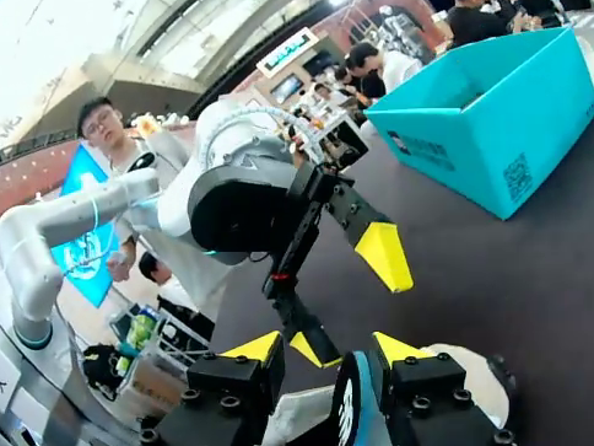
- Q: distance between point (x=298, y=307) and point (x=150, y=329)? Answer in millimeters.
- 2022 millimeters
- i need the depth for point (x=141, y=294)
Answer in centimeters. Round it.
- 242 centimeters
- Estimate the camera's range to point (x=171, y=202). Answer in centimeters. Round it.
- 34 centimeters
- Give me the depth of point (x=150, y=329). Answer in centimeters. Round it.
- 168 centimeters
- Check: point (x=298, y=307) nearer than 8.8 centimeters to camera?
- no
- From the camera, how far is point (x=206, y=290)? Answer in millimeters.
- 931 millimeters
